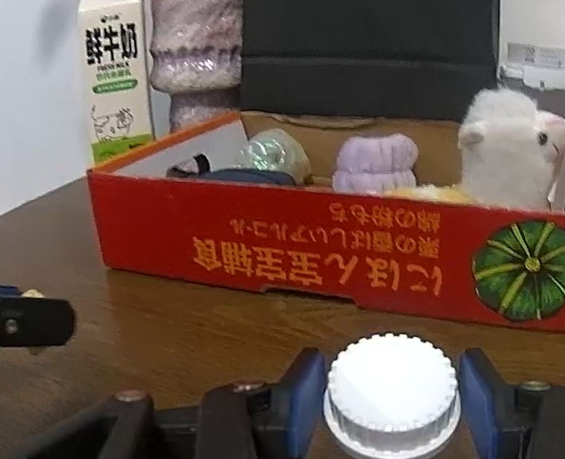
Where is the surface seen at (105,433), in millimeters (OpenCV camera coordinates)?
(-31, 34, 85)

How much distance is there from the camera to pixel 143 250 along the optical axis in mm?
356

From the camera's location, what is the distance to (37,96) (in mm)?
834

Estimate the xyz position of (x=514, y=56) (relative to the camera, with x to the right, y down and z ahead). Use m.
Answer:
(0.210, -0.163, 0.453)

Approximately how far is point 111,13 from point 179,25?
0.079 meters

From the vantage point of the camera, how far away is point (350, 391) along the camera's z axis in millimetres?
133

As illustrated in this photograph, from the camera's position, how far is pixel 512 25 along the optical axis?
51.1 cm

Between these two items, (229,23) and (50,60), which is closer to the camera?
(229,23)

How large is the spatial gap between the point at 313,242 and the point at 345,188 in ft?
0.420

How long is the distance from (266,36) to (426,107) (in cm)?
17.6

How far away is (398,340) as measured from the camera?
145mm

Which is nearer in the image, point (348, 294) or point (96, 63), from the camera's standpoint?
point (348, 294)

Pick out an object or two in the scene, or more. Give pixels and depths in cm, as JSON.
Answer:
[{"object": "white plush toy", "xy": [512, 156], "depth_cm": 27.3}, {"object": "white ribbed cap", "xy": [391, 397], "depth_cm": 13.0}]

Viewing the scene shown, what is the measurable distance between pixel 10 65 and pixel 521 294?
2.961ft

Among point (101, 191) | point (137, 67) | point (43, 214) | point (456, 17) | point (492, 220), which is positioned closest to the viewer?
point (492, 220)

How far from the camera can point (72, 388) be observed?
25.2 centimetres

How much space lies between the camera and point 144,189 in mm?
334

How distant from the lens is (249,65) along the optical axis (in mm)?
535
